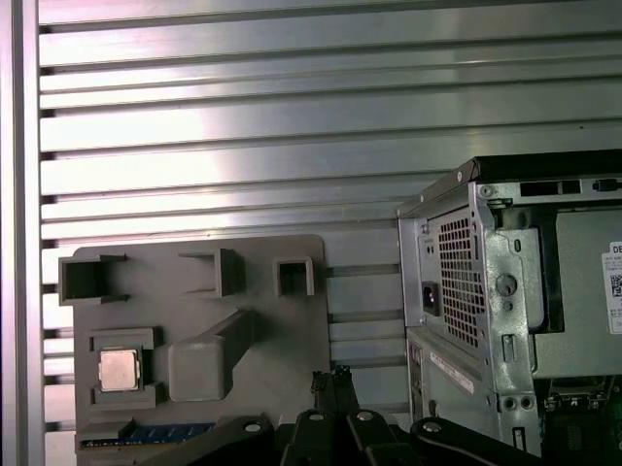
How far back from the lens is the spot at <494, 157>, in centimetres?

~16.7 cm

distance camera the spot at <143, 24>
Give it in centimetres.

~35.2 cm

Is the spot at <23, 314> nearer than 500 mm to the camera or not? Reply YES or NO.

YES

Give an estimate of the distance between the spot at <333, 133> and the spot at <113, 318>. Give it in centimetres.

~25.2 cm

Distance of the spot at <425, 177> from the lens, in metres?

~0.340 m

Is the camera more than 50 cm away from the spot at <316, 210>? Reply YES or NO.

NO

